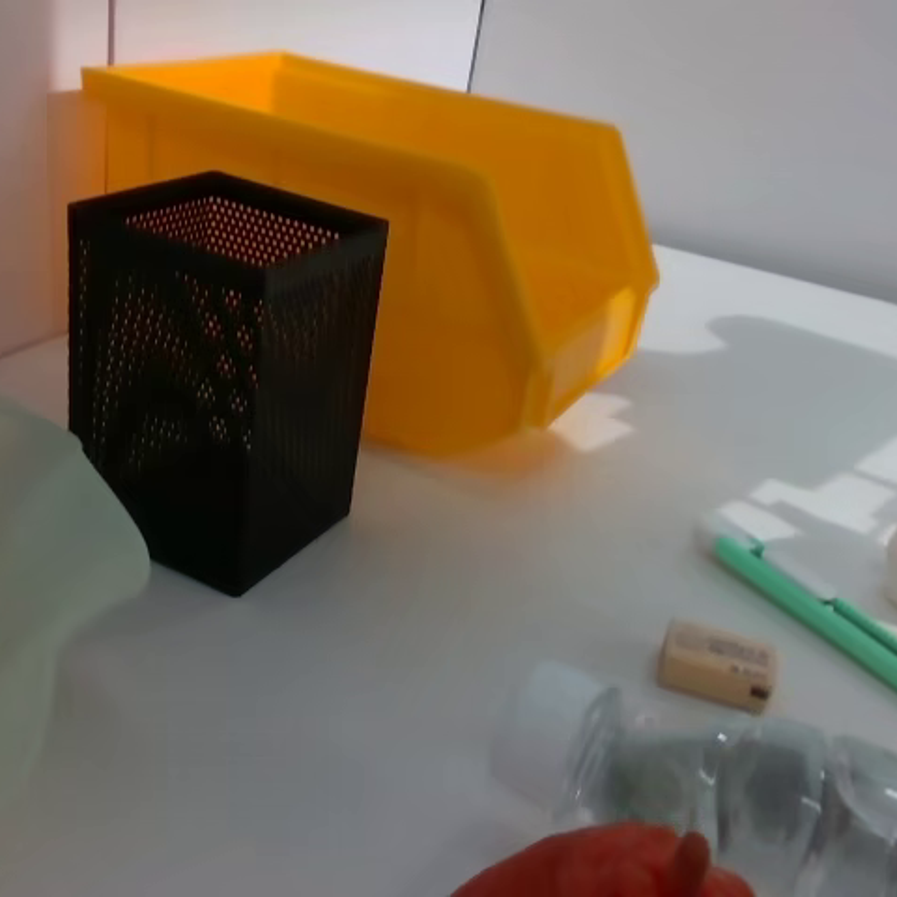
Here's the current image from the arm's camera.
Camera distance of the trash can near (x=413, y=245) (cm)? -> 41.7 cm.
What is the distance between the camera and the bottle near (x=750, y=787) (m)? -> 0.247 m.
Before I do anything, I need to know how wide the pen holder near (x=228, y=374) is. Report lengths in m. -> 0.099 m.
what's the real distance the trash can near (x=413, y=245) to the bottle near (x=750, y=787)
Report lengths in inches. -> 9.2 in.
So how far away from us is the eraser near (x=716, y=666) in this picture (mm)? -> 337 mm.
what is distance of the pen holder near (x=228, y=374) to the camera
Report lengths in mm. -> 329 mm.
